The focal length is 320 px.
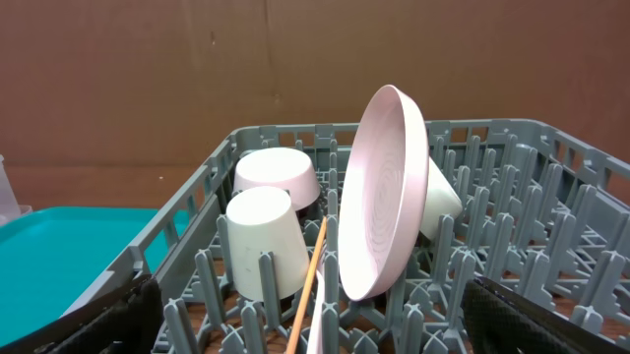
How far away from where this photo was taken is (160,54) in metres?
0.579

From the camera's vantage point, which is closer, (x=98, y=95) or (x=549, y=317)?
(x=549, y=317)

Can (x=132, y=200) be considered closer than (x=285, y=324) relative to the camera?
No

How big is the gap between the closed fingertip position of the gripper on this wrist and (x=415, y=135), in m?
0.137

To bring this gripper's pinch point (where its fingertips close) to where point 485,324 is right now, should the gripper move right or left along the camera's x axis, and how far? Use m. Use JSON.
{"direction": "right", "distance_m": 0.046}

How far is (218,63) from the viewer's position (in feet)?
1.880

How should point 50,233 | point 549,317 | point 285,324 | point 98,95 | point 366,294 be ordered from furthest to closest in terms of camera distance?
point 98,95 → point 50,233 → point 285,324 → point 366,294 → point 549,317

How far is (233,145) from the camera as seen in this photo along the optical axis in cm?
51.1

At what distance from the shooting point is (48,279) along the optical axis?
0.374 meters

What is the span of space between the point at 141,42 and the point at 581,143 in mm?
702

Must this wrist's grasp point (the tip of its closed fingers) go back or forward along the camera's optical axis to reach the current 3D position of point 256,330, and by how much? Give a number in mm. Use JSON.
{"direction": "forward", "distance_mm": 127}

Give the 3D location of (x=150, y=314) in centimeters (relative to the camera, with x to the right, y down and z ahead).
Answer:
(-4.5, 3.9, 8.9)

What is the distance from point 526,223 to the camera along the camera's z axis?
0.356 m

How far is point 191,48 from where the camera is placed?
568 millimetres

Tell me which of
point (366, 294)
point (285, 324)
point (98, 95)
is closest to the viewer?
point (366, 294)

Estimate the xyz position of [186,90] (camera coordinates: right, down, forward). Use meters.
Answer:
(-0.237, -0.160, 0.602)

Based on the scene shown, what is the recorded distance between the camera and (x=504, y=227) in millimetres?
291

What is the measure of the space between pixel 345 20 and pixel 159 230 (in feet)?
1.397

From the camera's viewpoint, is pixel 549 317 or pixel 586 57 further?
pixel 586 57

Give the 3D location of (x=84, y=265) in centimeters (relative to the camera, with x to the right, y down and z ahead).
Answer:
(-28.4, 11.3, 39.4)

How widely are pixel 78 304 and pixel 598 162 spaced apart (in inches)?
20.82

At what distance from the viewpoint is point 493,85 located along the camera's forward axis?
0.532 metres

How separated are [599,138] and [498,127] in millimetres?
202

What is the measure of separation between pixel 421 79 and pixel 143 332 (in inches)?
21.77

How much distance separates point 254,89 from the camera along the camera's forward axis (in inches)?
23.04

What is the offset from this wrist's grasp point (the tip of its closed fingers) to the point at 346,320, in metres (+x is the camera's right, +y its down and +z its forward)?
(0.030, 0.092, 0.185)

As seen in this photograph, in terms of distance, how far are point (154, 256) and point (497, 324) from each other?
1.086ft
